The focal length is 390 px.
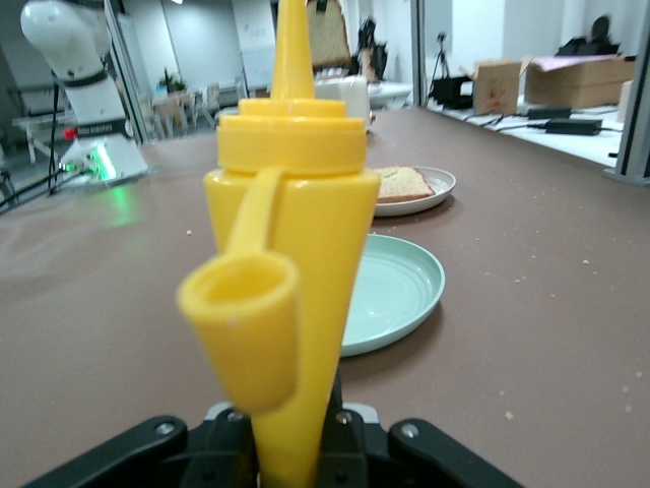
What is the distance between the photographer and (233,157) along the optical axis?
77mm

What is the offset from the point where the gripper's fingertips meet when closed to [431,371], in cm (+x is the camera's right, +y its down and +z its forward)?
(8.4, 3.0, 11.5)

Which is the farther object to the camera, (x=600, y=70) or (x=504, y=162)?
(x=600, y=70)

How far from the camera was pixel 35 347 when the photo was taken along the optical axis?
365 mm

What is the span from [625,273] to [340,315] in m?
0.381

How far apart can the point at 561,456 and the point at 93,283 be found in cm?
49.3

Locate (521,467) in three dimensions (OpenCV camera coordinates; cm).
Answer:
(10.3, 11.8, 20.7)

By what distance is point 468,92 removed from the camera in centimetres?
146.3

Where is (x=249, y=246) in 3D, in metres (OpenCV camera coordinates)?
(-0.014, 0.000, 0.070)

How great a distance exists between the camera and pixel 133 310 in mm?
404

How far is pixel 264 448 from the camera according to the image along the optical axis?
4.27 inches

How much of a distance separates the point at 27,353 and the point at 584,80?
143.7 cm

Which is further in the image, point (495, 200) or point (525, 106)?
point (525, 106)

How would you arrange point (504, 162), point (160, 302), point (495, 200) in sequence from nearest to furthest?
point (160, 302), point (495, 200), point (504, 162)

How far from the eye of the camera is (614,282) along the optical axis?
0.348m

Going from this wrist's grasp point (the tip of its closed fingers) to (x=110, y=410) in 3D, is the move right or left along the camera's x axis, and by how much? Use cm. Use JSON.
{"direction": "left", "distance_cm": 14.6}

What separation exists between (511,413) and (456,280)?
162 mm

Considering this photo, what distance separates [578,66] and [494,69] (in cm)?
23.5

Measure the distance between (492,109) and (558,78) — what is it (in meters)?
0.205

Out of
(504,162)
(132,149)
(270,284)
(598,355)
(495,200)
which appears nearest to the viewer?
(270,284)

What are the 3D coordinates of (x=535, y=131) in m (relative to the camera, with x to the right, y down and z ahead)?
(0.518, -0.284, 0.971)

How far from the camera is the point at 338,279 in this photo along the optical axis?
8.4 centimetres

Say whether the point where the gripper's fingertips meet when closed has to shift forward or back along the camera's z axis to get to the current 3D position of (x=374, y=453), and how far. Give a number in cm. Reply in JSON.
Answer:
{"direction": "back", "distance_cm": 5.7}

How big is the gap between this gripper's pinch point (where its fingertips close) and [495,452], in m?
0.128

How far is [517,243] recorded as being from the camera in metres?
0.441

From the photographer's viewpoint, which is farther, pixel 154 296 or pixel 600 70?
pixel 600 70

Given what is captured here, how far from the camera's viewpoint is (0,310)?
0.437m
